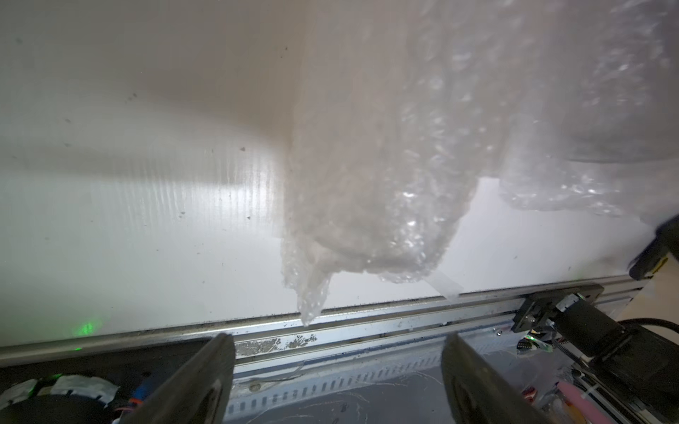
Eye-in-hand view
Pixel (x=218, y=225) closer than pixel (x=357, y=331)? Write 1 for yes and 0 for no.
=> 1
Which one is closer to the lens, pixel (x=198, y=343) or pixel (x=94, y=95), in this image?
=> pixel (x=94, y=95)
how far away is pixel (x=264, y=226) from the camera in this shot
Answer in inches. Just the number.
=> 6.7
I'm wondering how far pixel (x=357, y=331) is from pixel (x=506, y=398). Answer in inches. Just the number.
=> 8.2
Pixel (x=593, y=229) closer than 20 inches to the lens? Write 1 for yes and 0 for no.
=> 1
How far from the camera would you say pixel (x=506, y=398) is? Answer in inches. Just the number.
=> 2.5
